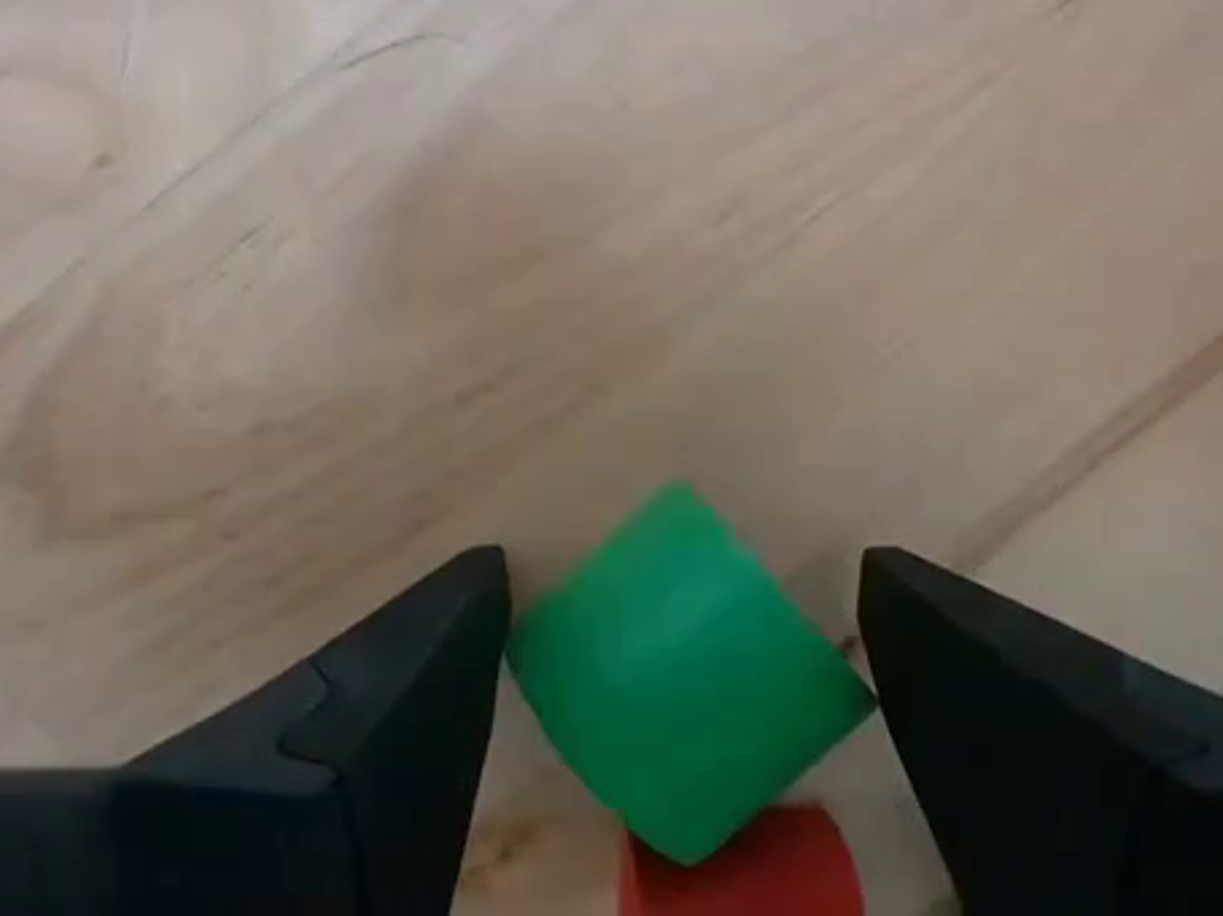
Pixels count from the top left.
**Question:** Could you tell me the width of the green half-round block at (696, 691)?
**Answer:** 36 mm

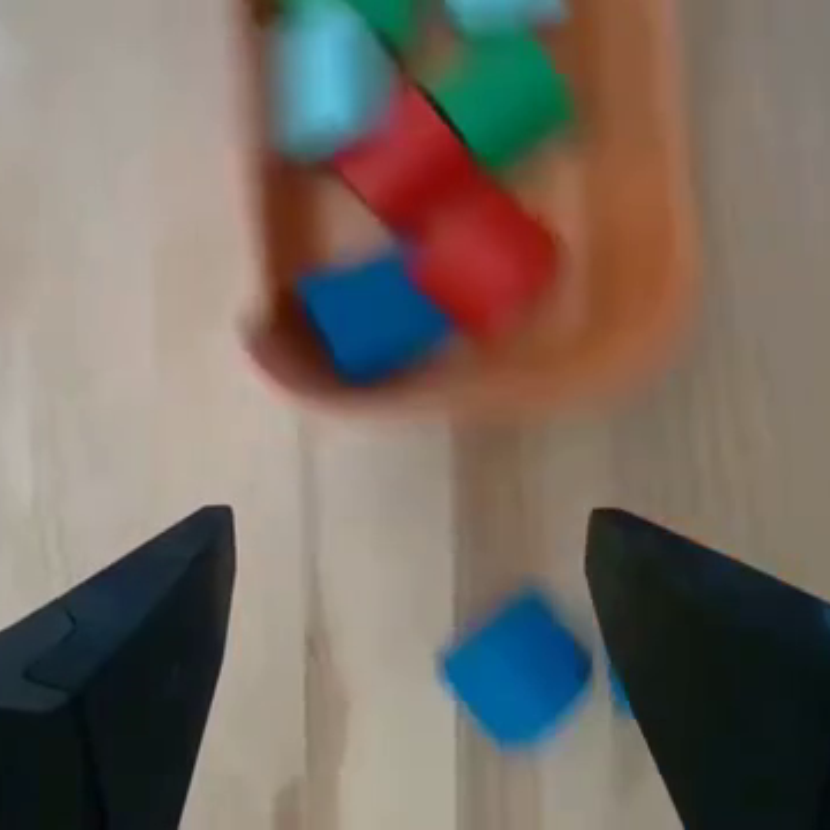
**Question:** Could you tell me the width of the red block at (413, 164)?
**Answer:** 31 mm

